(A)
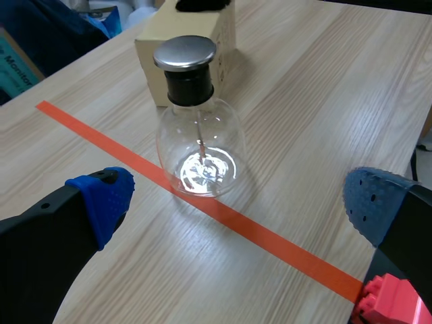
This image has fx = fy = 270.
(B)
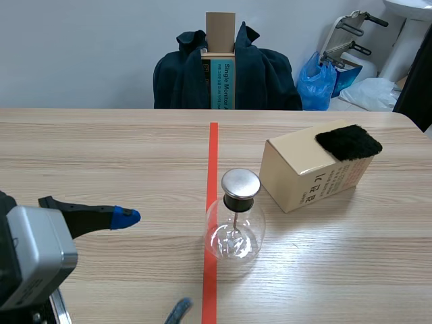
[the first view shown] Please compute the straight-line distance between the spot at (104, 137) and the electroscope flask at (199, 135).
192 mm.

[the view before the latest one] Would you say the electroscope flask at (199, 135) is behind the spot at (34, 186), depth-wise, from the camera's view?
No.

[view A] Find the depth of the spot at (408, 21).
461 mm.

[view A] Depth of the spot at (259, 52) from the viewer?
454 mm.

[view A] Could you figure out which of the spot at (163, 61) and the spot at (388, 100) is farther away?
The spot at (388, 100).

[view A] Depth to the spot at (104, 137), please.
371 mm.

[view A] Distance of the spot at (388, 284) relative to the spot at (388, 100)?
254 mm.

